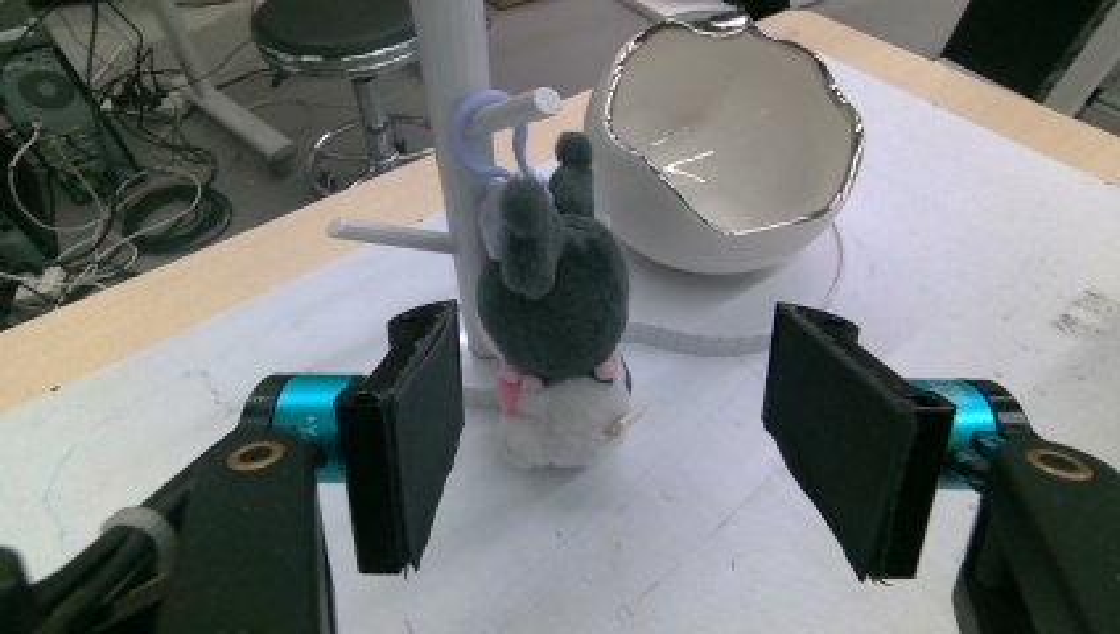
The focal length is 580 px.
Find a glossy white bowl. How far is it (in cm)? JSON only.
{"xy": [725, 125], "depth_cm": 32.5}
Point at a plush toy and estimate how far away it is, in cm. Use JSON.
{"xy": [553, 283], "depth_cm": 19.0}
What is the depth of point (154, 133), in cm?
148.9
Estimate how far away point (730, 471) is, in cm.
25.2
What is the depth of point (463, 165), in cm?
18.2
